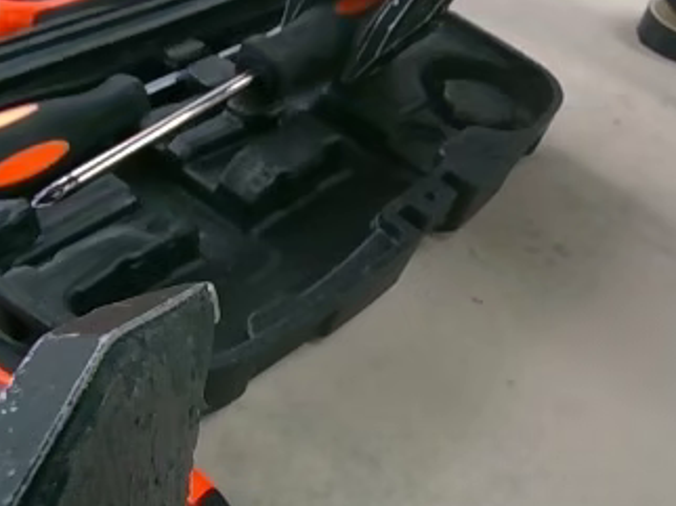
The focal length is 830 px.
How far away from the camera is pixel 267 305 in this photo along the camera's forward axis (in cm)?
25.6

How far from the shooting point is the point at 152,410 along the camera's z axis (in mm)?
83

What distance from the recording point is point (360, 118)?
0.325m

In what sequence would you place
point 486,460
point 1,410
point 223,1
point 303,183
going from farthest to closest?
point 223,1
point 303,183
point 486,460
point 1,410

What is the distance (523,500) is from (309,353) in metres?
0.077

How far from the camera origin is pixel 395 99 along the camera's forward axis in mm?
335

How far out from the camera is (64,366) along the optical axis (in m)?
0.074

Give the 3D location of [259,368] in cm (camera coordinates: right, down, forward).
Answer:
(-2.2, 3.2, 23.7)

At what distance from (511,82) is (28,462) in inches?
12.89

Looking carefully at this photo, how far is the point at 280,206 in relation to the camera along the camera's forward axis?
0.290 meters

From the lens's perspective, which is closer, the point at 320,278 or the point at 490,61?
the point at 320,278

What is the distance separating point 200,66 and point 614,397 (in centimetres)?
19.2

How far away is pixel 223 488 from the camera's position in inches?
8.59

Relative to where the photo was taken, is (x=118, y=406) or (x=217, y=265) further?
(x=217, y=265)

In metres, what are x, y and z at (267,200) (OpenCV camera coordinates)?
(-0.023, -0.018, 0.285)

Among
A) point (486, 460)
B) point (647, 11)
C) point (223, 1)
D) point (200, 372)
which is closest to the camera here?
point (200, 372)

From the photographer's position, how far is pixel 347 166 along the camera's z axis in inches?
12.42

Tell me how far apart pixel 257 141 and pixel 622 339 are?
14.6 cm

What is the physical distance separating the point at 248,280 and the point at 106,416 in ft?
0.631

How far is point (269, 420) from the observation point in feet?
0.773

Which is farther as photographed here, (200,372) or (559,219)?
(559,219)

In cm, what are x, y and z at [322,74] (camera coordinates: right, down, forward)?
(-0.5, -6.9, 32.5)

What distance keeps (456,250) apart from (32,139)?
0.146m
